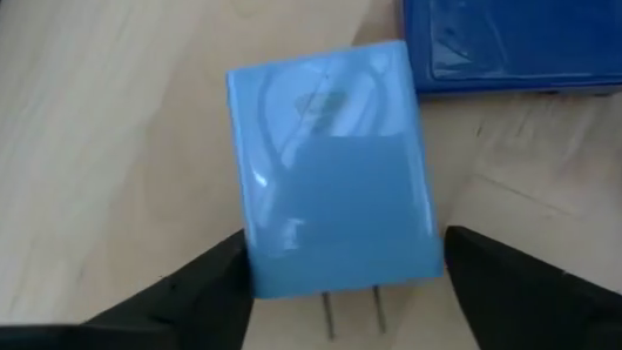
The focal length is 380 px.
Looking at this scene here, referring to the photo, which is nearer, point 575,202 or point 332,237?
point 332,237

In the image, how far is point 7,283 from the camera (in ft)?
0.39

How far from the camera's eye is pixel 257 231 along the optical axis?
8.4cm

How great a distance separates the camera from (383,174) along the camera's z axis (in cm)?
8.2

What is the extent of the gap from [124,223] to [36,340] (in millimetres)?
85

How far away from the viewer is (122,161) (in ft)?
0.38

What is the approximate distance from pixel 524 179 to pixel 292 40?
7.7 centimetres

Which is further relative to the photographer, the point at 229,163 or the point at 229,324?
the point at 229,163

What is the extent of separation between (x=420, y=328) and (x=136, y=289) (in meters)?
0.08

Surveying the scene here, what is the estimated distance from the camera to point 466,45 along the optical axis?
9.2 cm

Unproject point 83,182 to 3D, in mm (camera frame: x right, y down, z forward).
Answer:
(-70, 2, 117)

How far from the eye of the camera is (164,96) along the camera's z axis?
0.376ft

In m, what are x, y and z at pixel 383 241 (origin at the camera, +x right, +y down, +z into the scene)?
(0.016, 0.014, 0.082)

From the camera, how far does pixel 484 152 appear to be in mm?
106

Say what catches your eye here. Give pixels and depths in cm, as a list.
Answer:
- dark blue block (526, 21): 9.0 cm

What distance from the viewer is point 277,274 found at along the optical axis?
0.08m

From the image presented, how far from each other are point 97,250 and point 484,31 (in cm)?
12.4
